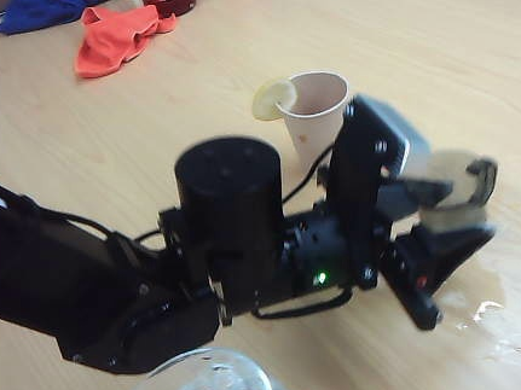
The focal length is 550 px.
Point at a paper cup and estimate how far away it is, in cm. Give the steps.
Position in the image: (314, 118)
Endpoints: (295, 147), (329, 71)
Span in the image = sqrt((329 - 295)**2 + (147 - 71)**2) = 83 px
Actual span ~ 8.4 cm
Distance from the camera = focal length * actual span / span in the image = 550 * 8.4 / 83 = 55.7 cm
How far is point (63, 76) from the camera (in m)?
0.835
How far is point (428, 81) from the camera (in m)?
0.671
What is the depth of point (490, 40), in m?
0.711
